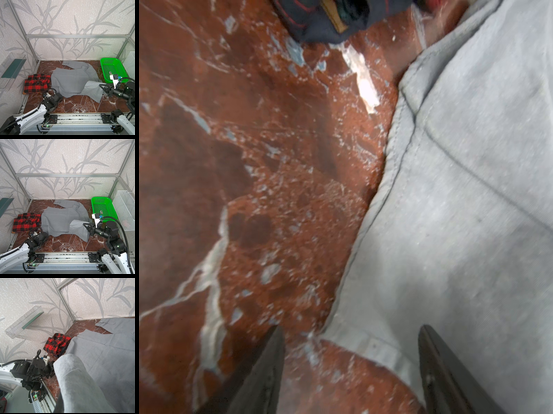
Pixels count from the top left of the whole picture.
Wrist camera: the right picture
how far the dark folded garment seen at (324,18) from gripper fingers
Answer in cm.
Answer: 12.6
